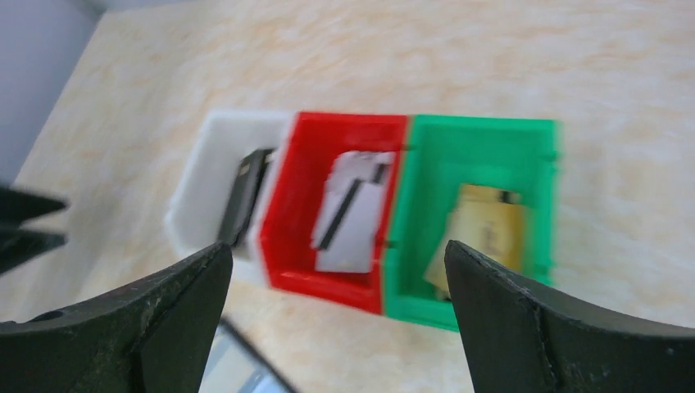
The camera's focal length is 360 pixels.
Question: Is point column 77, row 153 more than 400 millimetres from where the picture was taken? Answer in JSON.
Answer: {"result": true}

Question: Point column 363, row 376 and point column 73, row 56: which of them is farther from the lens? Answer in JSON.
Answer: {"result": "point column 73, row 56"}

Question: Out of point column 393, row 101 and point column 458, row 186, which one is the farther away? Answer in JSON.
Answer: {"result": "point column 393, row 101"}

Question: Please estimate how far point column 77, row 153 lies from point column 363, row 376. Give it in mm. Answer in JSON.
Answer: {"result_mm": 585}

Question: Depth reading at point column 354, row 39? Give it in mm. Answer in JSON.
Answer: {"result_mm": 489}

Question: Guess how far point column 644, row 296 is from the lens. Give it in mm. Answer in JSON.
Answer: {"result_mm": 289}

